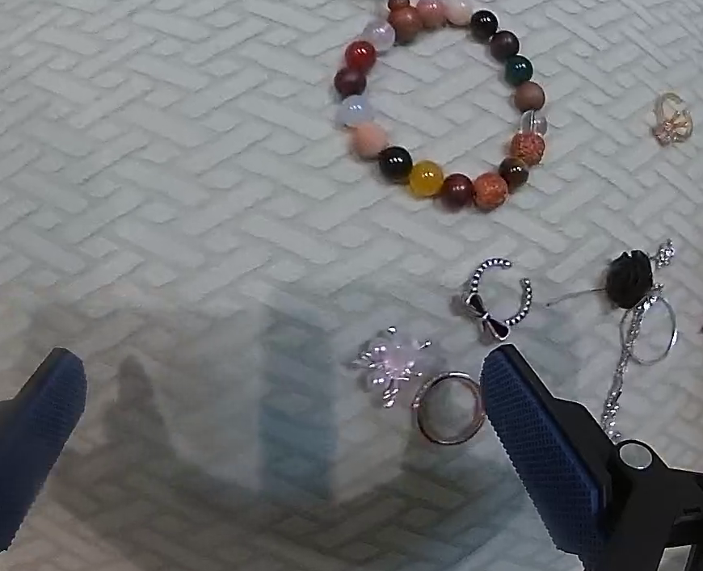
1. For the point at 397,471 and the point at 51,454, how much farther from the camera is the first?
The depth of the point at 397,471 minus the depth of the point at 51,454 comes out to 5.7 centimetres.
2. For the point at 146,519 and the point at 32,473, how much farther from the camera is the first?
The depth of the point at 146,519 minus the depth of the point at 32,473 comes out to 5.5 centimetres.
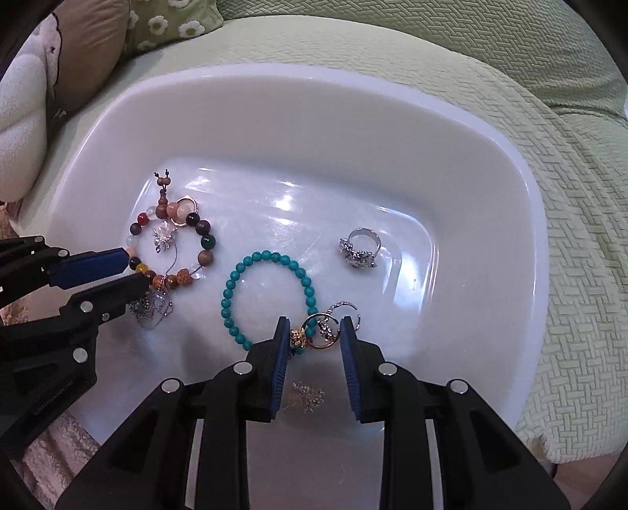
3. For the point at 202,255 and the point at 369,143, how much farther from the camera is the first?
The depth of the point at 202,255 minus the depth of the point at 369,143 comes out to 2.6 centimetres.
